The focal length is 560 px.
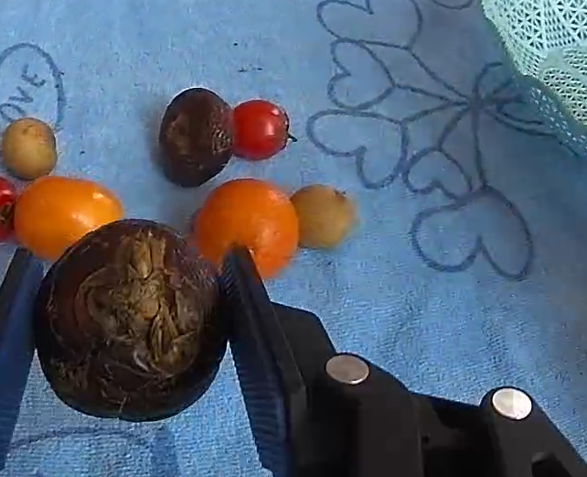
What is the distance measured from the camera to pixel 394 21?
1.082 feet

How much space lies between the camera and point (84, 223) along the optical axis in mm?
192

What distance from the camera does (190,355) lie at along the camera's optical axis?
10.2cm

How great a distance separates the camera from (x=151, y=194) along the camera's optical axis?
9.29 inches

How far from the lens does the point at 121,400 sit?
0.099 meters

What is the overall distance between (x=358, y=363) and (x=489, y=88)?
0.267 metres

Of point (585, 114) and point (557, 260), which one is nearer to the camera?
point (557, 260)

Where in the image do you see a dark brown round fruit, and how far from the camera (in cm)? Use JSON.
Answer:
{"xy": [131, 321], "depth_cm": 9.7}

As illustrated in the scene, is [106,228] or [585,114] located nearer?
[106,228]

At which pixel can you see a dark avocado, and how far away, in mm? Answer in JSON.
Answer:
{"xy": [194, 135], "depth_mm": 226}

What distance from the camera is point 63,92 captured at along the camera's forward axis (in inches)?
10.23

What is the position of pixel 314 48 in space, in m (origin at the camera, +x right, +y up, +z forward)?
(0.015, 0.104, 0.305)

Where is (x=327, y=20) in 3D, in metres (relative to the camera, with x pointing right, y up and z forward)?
(0.024, 0.127, 0.319)

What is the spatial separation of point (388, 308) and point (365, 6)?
202 millimetres

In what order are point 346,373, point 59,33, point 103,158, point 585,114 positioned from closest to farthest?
point 346,373 < point 103,158 < point 59,33 < point 585,114

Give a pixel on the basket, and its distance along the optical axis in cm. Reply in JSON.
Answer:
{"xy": [584, 27], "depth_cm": 34.2}

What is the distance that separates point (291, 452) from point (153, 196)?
7.04 inches

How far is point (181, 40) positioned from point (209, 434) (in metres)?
0.210

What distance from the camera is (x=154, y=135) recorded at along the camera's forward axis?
0.255 m

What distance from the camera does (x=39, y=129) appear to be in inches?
8.61
